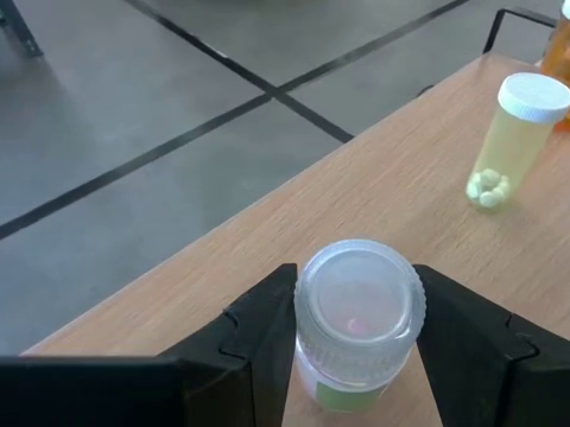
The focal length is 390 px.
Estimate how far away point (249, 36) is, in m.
2.347
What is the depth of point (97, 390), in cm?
3.4
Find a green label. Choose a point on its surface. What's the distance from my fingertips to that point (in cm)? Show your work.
Where the fingertips would meet: pixel (361, 283), depth ≈ 11.0 cm
Green label: pixel (337, 401), depth ≈ 11.9 cm
Ahead = object depth − fingertip depth = 11.9 − 11.0 = 0.9 cm
Right of the fingertips ≈ -0.6 cm
Down from the fingertips ≈ 3.8 cm
Distance = √(ahead² + right² + down²) = √(0.9² + (-0.6)² + 3.8²) = 4.0 cm
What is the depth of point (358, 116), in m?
1.838
